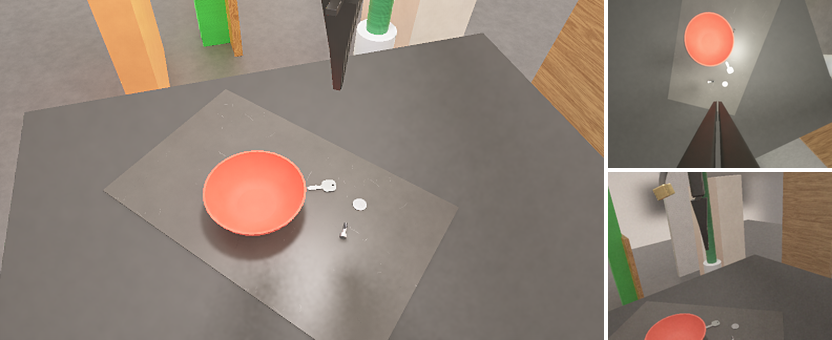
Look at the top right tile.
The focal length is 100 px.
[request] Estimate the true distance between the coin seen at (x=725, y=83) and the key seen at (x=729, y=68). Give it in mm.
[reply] 63 millimeters.
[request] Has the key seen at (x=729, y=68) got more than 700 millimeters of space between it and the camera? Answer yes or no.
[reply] No.
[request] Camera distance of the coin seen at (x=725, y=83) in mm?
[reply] 391 millimeters.
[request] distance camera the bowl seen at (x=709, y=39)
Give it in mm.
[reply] 337 millimeters.
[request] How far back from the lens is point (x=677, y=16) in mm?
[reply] 321 millimeters.
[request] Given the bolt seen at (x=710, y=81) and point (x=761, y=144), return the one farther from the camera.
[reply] Point (x=761, y=144).
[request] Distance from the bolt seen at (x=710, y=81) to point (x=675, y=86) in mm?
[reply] 148 millimeters.
